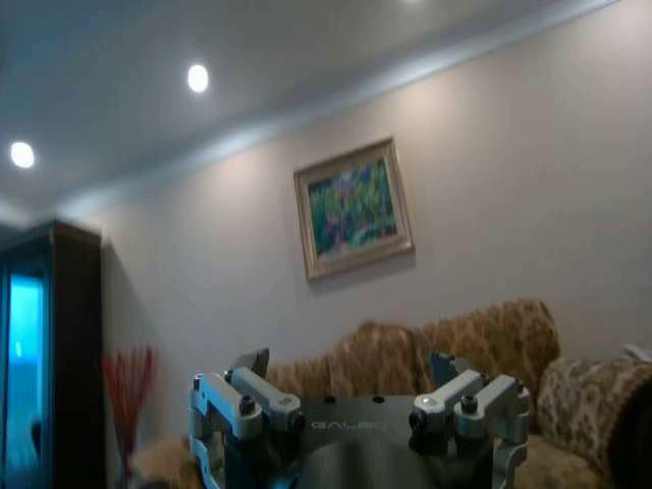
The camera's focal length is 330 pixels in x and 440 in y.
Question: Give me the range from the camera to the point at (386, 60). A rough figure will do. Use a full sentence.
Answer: The estimated depth of the point at (386, 60) from the camera is 96 inches.

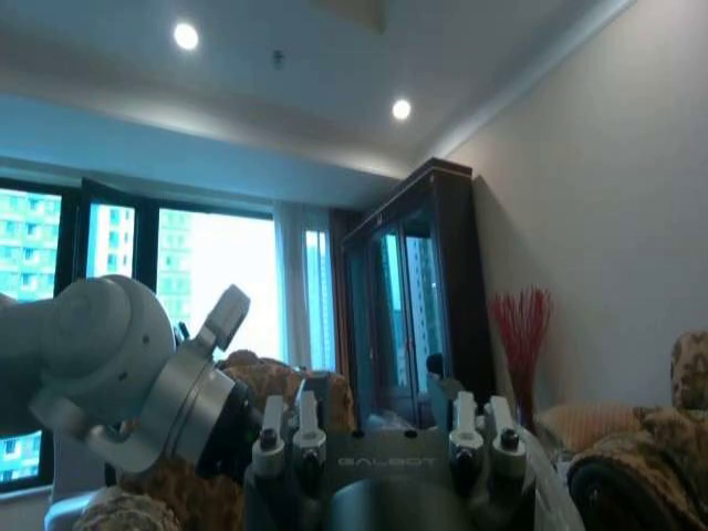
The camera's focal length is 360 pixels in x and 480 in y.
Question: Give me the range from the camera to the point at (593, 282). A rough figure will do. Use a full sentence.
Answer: The estimated depth of the point at (593, 282) from the camera is 79 inches.

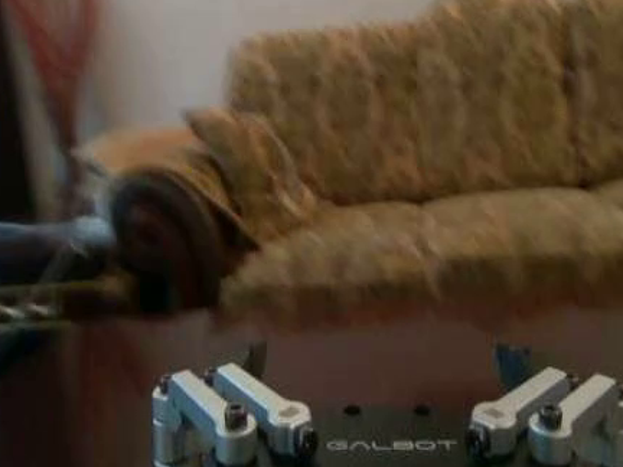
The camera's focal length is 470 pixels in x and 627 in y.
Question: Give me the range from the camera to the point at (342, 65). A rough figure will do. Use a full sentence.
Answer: The estimated depth of the point at (342, 65) from the camera is 65 inches.

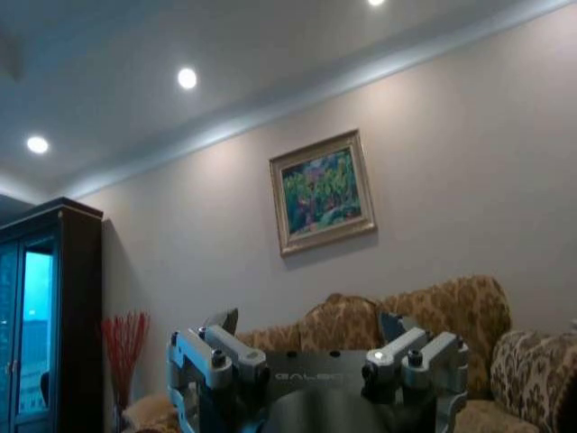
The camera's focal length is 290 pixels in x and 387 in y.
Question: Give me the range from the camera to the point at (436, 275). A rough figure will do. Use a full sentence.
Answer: The estimated depth of the point at (436, 275) from the camera is 81 inches.

